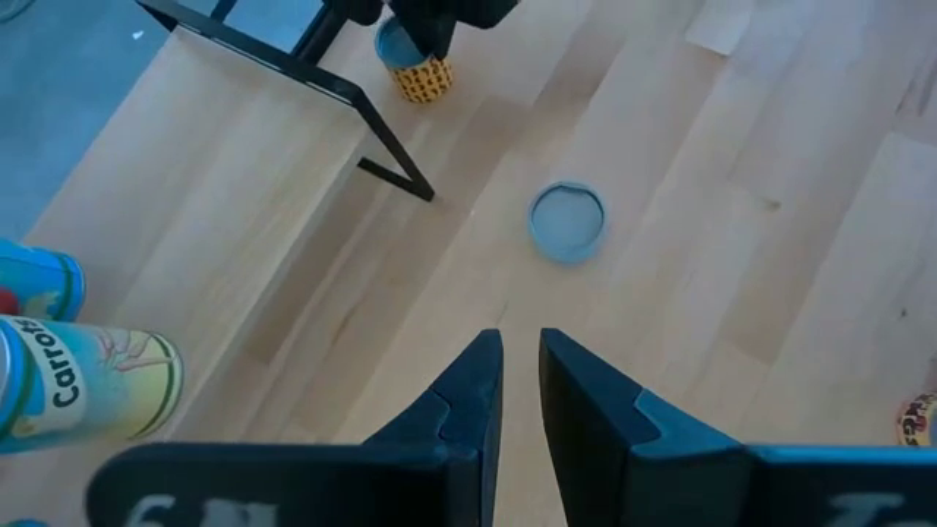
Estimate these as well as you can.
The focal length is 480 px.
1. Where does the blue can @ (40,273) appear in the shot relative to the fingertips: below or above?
above
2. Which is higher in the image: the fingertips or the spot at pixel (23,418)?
the fingertips
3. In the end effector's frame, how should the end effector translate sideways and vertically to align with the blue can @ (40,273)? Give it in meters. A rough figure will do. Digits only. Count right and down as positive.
-0.29, 0.05
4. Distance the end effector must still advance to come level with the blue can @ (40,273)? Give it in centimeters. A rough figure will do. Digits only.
18
